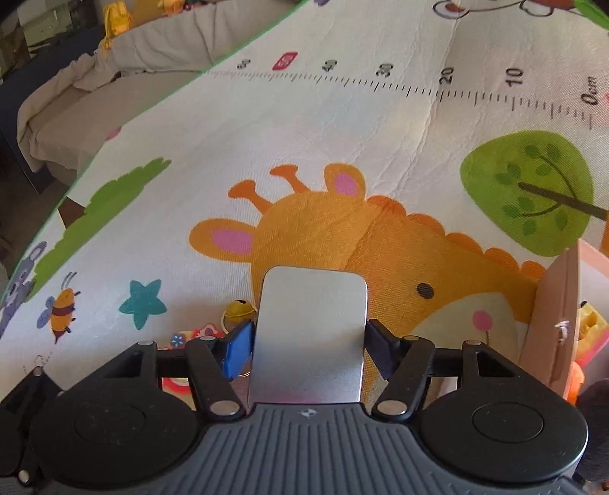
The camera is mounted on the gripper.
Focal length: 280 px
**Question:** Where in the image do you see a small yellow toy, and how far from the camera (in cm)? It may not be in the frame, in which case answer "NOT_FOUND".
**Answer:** (238, 308), 19.9 centimetres

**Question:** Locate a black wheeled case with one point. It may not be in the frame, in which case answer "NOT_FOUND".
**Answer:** NOT_FOUND

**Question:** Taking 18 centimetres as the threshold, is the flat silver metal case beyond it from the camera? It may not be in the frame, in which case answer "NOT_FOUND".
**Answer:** nope

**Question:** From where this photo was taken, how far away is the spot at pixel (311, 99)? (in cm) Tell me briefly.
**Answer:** Roughly 38.1 centimetres.

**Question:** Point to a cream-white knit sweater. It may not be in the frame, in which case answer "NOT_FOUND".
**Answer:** NOT_FOUND

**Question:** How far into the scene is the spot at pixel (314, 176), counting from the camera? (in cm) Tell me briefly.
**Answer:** About 28.5 centimetres.

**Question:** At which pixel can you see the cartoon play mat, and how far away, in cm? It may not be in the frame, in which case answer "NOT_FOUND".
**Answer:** (343, 126), 34.1 centimetres

